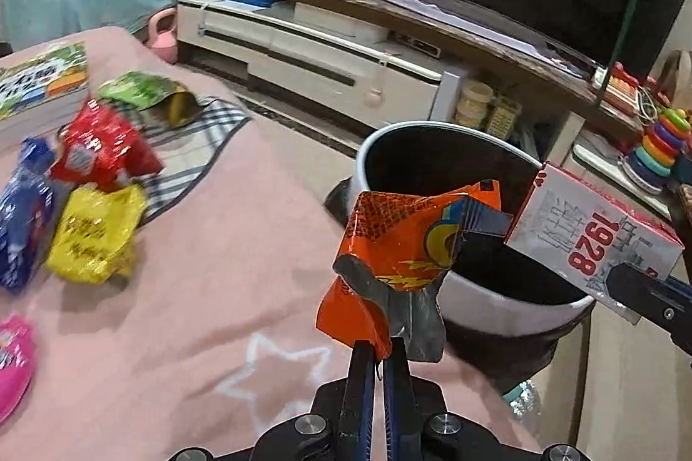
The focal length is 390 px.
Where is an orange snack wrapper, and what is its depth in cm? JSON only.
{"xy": [401, 256], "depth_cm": 11.8}
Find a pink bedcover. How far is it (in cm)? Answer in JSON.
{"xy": [191, 304], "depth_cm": 19.1}
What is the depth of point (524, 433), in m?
0.184
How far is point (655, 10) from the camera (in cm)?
65.9
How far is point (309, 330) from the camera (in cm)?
19.6
